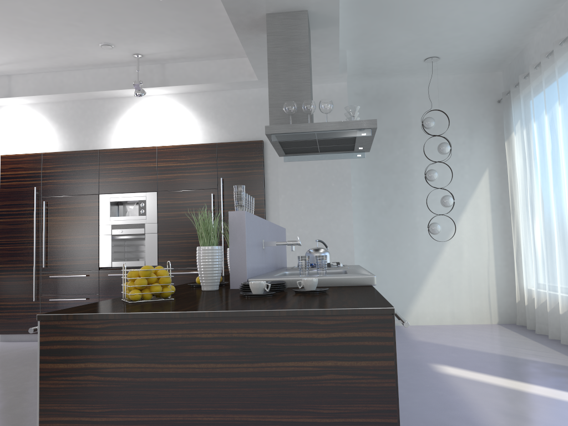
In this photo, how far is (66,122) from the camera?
6.67 metres

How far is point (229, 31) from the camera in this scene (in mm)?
5413

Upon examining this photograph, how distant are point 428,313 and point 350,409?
5492mm

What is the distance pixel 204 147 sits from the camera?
6363 millimetres

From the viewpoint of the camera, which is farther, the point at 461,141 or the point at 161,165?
the point at 461,141

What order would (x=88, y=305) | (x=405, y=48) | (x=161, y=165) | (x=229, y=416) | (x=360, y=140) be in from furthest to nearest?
(x=161, y=165)
(x=405, y=48)
(x=360, y=140)
(x=88, y=305)
(x=229, y=416)

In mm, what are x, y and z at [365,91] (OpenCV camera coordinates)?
(1185, -1756, 7126)

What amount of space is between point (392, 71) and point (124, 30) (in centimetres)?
354

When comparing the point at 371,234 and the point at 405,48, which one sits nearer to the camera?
the point at 405,48

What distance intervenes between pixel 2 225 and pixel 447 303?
612 cm

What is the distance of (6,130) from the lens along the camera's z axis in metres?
6.76

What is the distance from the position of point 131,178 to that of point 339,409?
5385 mm

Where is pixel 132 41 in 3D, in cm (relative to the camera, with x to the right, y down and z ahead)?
(-172, -195, 558)

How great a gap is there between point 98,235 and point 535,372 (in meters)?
5.19

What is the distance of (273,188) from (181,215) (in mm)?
1236

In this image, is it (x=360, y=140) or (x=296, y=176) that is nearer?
(x=360, y=140)

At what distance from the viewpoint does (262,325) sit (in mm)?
1696

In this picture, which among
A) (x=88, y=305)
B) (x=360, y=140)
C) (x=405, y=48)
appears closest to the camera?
(x=88, y=305)

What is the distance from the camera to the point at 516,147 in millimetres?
6236

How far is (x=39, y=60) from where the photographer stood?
604 cm

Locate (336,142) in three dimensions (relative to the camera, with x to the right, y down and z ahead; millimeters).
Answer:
(477, -644, 4476)

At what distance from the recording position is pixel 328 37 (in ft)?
16.3

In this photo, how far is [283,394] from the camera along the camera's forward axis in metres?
1.67
